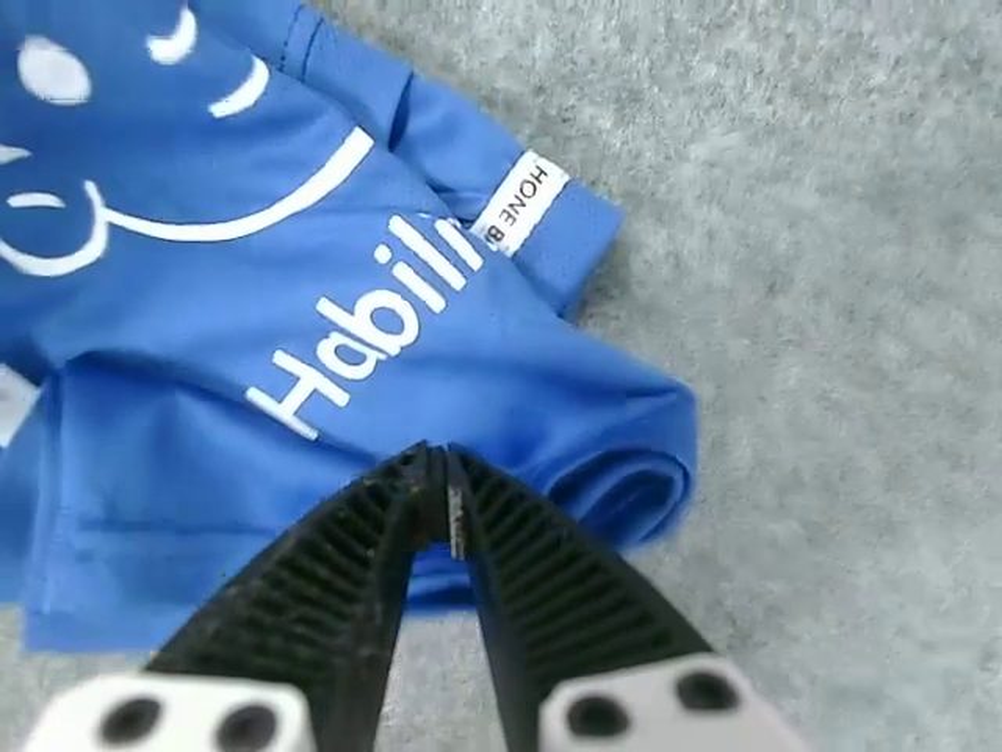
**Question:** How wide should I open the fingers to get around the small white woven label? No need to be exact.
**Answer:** 1 cm.

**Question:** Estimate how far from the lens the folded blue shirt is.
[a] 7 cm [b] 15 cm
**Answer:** [b] 15 cm

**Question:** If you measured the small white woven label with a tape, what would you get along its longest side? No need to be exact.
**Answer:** 2 cm.

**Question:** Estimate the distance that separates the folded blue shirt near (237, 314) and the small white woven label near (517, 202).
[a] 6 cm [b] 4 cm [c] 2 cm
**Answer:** [a] 6 cm

